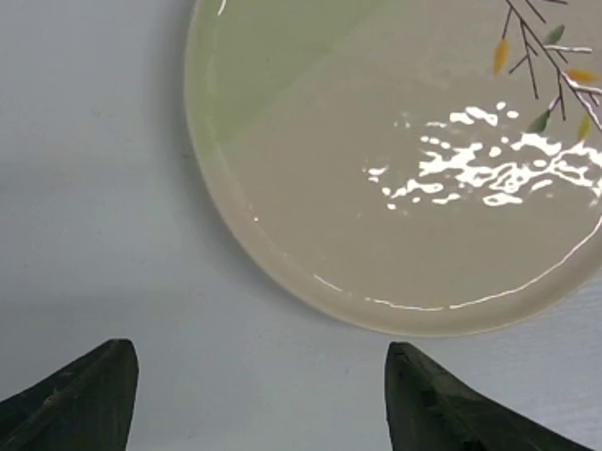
Exercise: find the lateral displacement from the fingertips to the pale plate at x=426, y=178. Report lengths in mm. Use a full sentence.
=> Measured left/right from the fingertips, the pale plate at x=426, y=178 sits 67 millimeters to the right.
how far away is the pale plate at x=426, y=178 from the camera in this shot
Report lengths in mm. Use a full sentence.
=> In this image, the depth of the pale plate at x=426, y=178 is roughly 272 millimeters.
